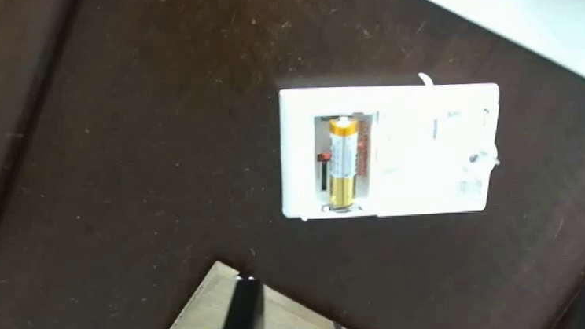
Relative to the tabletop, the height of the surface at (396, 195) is 3.1 cm.
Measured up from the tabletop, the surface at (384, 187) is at 3.1 cm.
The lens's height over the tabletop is 33.2 cm.
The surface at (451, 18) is 0.0 cm above the tabletop.
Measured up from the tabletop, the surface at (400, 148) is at 2.6 cm.
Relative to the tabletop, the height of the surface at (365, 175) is 3.0 cm.
